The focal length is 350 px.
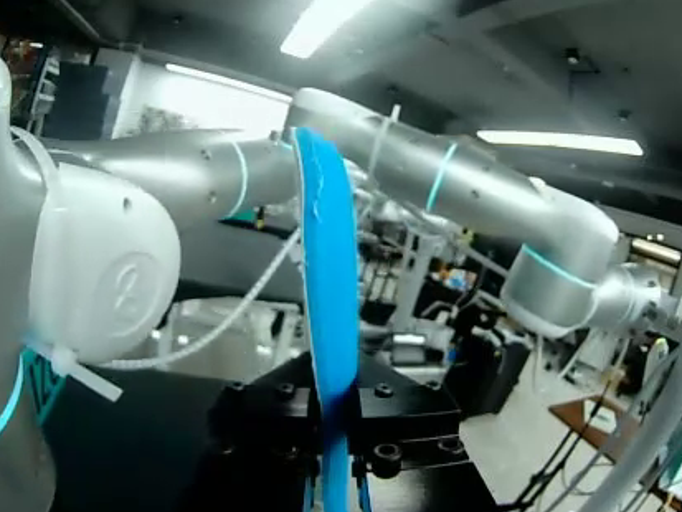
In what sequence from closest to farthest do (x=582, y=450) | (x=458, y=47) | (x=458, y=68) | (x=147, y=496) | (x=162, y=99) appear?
(x=147, y=496) → (x=582, y=450) → (x=458, y=47) → (x=458, y=68) → (x=162, y=99)

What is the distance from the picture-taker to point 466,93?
3.75m

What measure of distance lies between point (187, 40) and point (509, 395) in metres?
5.59

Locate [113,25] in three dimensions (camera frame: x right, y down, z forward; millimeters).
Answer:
(-2994, -2950, 3085)

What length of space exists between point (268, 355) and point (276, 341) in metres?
0.08

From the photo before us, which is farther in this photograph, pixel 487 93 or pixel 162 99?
pixel 162 99

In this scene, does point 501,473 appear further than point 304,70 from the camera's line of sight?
No

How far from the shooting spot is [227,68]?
420.8 cm

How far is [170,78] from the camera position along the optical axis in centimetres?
406.2

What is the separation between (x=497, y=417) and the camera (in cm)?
219.5

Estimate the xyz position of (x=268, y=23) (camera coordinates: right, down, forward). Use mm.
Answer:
(-833, -2656, 3317)

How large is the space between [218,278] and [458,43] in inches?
119.42

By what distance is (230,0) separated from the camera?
290.4 centimetres

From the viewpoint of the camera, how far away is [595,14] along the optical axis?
1576mm

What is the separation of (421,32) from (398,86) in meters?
1.79

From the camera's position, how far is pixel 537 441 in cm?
192.0

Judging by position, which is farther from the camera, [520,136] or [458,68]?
[520,136]

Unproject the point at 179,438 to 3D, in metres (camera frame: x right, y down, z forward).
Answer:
(-0.280, 0.327, 0.508)

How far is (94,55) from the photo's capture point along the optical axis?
11.303 ft

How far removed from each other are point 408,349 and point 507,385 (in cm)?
90.9

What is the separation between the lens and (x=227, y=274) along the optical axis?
4.750ft

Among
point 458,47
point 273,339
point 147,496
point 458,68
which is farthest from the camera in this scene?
point 458,68

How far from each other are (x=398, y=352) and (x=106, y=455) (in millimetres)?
1813
